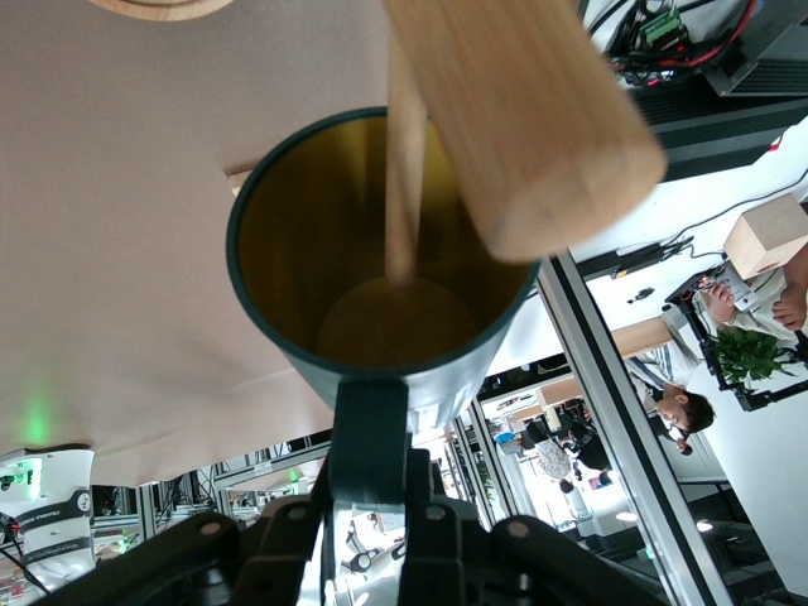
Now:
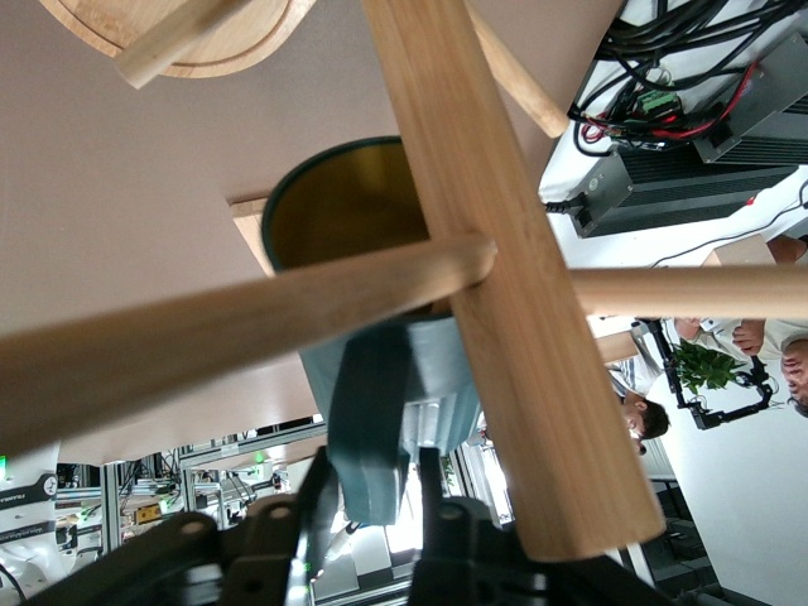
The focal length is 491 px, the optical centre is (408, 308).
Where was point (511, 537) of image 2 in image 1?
on the gripper
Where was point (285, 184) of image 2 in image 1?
moved
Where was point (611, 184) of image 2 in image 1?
hidden
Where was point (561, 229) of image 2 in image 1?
hidden
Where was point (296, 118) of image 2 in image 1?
[283, 69]
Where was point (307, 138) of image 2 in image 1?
[297, 93]
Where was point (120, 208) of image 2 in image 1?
[118, 185]
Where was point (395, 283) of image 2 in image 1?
moved
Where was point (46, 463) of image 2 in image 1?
[78, 479]
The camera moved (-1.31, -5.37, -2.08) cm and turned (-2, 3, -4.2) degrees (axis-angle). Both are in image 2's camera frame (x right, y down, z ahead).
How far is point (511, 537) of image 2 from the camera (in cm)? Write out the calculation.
In image 1: it moves with the camera, so can't triangulate
Estimated depth ≈ 11.2 cm
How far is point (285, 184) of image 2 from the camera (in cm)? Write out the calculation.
In image 1: it moved, so can't triangulate
Estimated depth ≈ 14.2 cm
